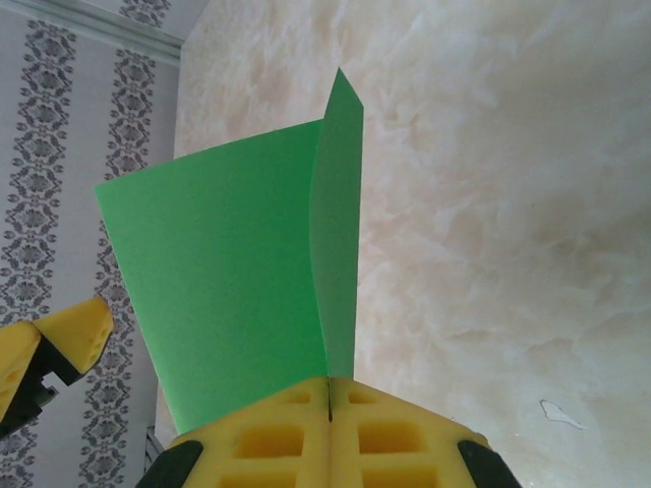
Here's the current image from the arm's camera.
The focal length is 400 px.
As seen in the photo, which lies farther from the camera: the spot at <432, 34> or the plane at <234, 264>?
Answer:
spot at <432, 34>
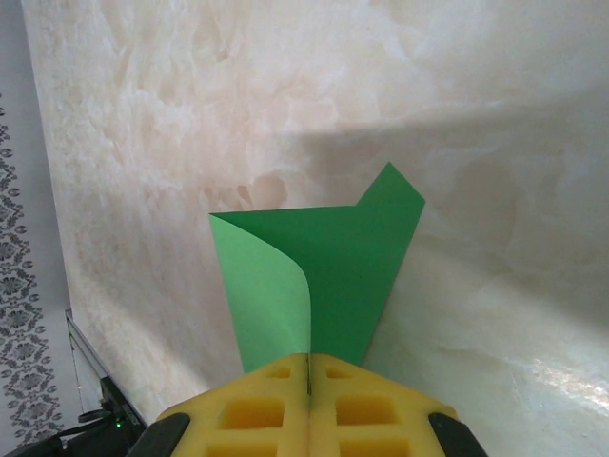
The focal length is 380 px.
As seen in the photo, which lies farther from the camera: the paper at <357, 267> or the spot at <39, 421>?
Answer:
spot at <39, 421>
